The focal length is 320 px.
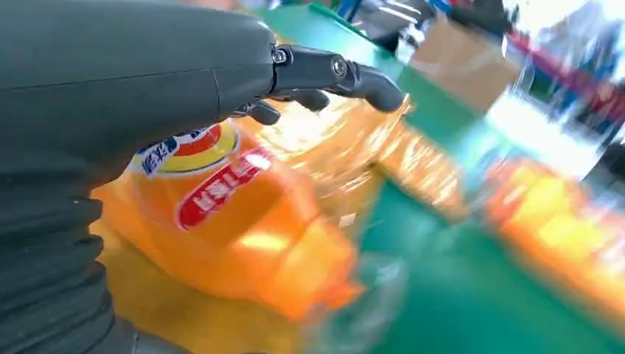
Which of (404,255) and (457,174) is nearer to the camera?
(404,255)

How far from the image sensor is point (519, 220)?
1.111ft

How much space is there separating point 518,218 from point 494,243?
0.037 meters

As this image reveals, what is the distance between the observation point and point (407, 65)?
0.713 m

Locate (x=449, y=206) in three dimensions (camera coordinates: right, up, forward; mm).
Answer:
(149, -31, 356)

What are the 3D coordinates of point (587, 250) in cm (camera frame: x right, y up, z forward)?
(27.6, -7.3, 32.0)

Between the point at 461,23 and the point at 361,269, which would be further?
the point at 461,23

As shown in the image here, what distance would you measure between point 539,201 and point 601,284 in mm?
97

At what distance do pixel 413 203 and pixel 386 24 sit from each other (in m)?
0.531

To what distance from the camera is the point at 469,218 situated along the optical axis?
0.359 m

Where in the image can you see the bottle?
(221, 222)

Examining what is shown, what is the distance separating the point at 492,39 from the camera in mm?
665

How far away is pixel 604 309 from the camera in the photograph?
0.326 m

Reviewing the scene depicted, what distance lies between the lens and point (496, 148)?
557mm

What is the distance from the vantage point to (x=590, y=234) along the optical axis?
327mm

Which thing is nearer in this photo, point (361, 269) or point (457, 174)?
point (361, 269)

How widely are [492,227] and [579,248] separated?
0.081m

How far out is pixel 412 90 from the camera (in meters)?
0.595
